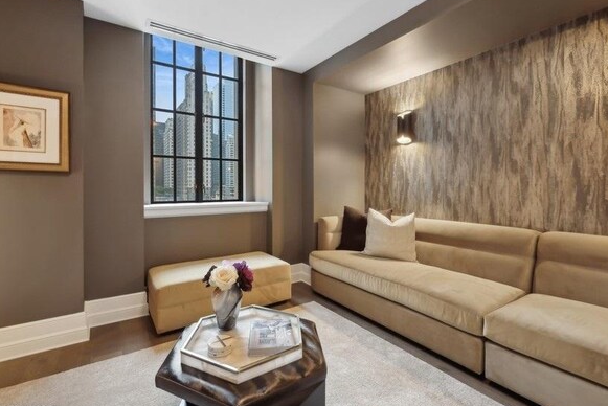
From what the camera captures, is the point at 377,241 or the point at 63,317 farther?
the point at 377,241

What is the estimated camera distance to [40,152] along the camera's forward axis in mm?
2103

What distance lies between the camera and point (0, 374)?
72.7 inches

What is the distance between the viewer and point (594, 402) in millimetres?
1398

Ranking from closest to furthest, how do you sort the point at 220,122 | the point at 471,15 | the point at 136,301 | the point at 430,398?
the point at 430,398 → the point at 471,15 → the point at 136,301 → the point at 220,122

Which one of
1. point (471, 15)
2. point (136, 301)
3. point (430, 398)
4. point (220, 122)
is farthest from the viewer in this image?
point (220, 122)

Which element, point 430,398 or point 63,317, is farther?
point 63,317

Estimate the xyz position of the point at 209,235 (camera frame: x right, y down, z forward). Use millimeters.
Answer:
(-1073, 373, 3286)

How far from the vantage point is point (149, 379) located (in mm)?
1802

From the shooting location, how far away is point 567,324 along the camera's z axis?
5.21ft

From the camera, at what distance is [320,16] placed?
8.17 ft

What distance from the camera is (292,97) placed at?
12.0 feet

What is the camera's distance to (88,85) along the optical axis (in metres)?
2.46

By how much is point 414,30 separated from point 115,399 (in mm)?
3249

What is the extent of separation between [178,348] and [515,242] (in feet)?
8.19

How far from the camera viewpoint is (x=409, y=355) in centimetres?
211

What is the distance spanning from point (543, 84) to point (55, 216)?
3.96 metres

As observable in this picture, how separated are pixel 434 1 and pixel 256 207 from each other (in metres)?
2.60

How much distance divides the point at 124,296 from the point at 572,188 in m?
3.84

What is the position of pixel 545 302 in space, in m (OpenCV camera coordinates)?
(1.55, 0.64, 1.89)

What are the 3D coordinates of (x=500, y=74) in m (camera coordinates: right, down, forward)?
(1.75, -1.14, 2.60)

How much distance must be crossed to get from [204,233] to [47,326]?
1478mm
